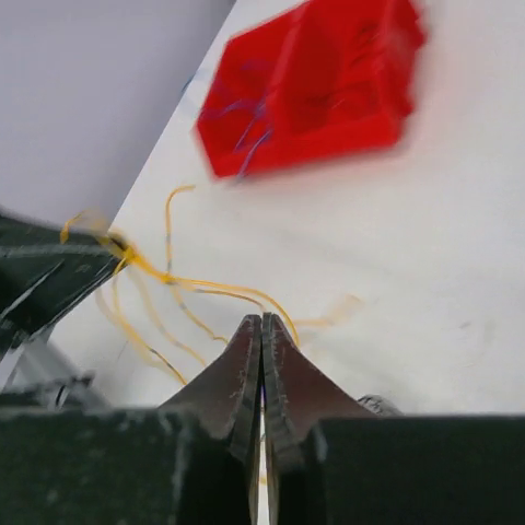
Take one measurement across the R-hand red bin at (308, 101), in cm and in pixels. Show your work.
Physical size: about 24.2 cm
Edges: (204, 103), (415, 59)
Size in pixels = sqrt((415 - 204)^2 + (103 - 59)^2) = 216 px
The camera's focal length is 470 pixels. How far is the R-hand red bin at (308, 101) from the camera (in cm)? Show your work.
Distance = focal length * physical size / size in pixels = 470 * 24.2 / 216 = 52.7 cm
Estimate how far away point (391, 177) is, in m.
0.44
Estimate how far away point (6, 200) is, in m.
0.72
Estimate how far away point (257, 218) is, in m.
0.54
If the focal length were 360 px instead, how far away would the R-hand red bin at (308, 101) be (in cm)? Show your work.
Distance = focal length * physical size / size in pixels = 360 * 24.2 / 216 = 40.3 cm
